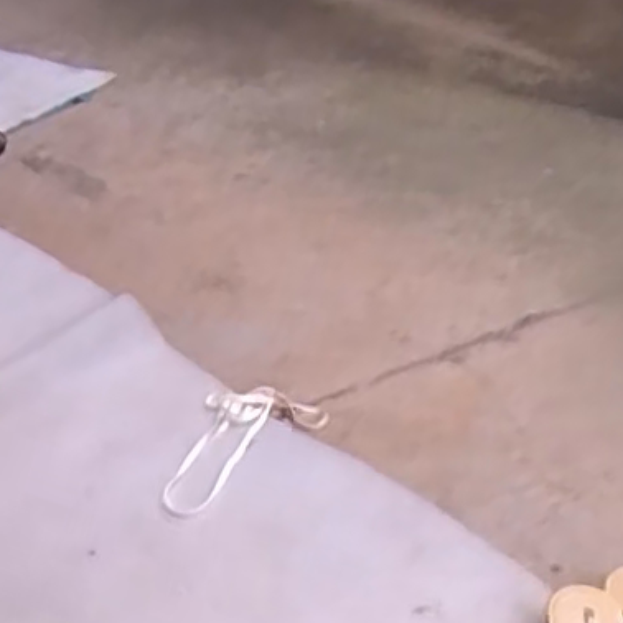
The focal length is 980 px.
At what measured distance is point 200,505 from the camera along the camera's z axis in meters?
1.079

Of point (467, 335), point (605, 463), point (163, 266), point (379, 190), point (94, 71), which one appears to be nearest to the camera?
point (605, 463)

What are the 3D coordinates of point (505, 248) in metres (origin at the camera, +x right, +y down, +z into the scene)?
(0.296, -0.098, 1.565)

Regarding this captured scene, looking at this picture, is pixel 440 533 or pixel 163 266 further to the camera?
pixel 163 266

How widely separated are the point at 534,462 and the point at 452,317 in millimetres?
319

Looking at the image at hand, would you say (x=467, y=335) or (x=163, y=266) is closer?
(x=467, y=335)

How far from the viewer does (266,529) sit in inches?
41.43

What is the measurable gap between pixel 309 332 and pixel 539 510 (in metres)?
0.434

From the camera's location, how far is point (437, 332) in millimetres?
1365

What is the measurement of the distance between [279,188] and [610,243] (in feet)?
1.958

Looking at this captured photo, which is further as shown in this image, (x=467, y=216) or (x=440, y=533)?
(x=467, y=216)

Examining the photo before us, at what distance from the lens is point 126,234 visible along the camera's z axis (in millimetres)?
1686

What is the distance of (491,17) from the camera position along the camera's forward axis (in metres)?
2.556

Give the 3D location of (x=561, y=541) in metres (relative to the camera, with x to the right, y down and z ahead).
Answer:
(0.254, 0.237, 1.034)

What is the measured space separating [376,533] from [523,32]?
1873mm

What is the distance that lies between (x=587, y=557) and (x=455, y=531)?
0.422 ft

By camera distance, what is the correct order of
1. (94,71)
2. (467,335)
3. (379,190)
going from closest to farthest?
1. (467,335)
2. (379,190)
3. (94,71)

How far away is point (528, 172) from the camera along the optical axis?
1753 millimetres

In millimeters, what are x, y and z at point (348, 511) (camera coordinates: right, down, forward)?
(39, 218, 1070)

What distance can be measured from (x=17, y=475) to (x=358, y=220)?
29.93 inches

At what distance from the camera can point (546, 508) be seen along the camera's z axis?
1076 mm

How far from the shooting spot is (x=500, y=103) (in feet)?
6.932

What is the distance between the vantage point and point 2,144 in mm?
1946
